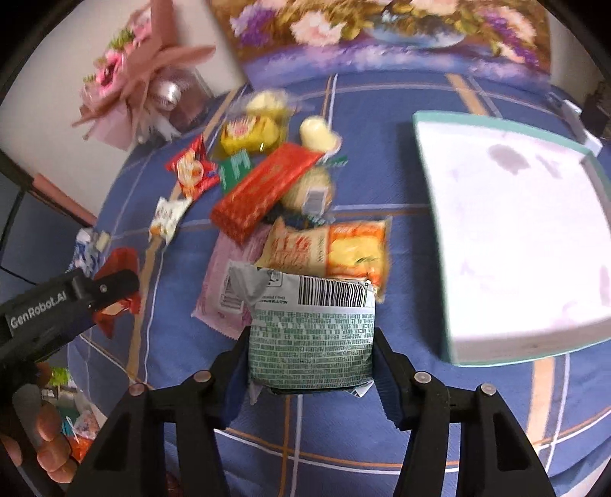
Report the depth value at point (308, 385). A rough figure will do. 9 centimetres
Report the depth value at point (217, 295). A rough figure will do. 18 centimetres
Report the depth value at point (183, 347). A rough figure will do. 21 centimetres
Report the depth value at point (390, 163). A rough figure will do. 21 centimetres
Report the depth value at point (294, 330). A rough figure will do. 10 centimetres
